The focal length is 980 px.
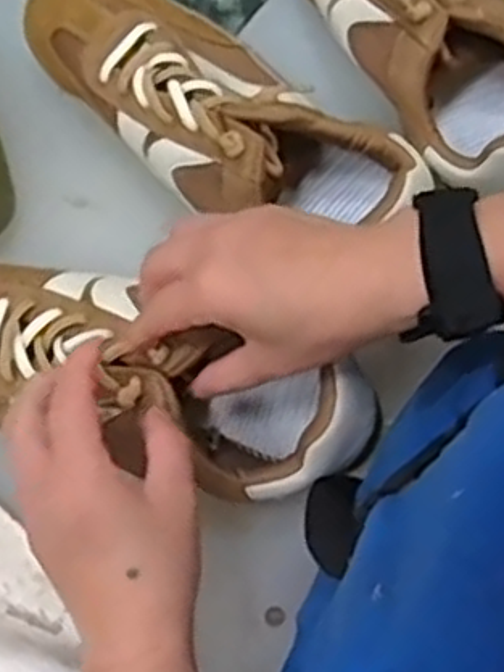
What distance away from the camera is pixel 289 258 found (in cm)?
39.7

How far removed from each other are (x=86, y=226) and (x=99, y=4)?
0.118m

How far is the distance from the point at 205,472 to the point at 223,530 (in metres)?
0.058

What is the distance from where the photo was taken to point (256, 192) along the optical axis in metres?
0.482

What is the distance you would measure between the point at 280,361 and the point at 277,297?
1.44 inches

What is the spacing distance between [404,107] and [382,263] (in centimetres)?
14.1

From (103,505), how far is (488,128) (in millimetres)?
309

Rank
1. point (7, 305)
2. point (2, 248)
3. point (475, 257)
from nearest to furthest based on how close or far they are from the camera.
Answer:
point (475, 257) < point (7, 305) < point (2, 248)

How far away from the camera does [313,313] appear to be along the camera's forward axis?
396 millimetres

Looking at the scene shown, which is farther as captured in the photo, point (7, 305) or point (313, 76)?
point (313, 76)

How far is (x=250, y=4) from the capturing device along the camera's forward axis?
62.8cm

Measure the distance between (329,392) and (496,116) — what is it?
0.210 metres

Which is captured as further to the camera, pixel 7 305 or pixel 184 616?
pixel 7 305

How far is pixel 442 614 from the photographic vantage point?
23.4 cm

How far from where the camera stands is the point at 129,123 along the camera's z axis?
0.512 metres

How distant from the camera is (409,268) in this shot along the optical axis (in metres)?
0.386

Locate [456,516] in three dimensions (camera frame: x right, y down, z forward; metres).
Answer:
(0.057, 0.050, 0.270)

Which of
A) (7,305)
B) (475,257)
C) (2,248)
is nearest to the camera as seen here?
(475,257)

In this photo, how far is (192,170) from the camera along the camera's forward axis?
0.501 m

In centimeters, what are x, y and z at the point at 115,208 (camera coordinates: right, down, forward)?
(-7.6, -7.1, 55.4)

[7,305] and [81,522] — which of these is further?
[7,305]

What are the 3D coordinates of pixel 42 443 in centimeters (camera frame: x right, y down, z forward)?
(-8.7, 4.5, 41.7)

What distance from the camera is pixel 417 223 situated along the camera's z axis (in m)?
0.396
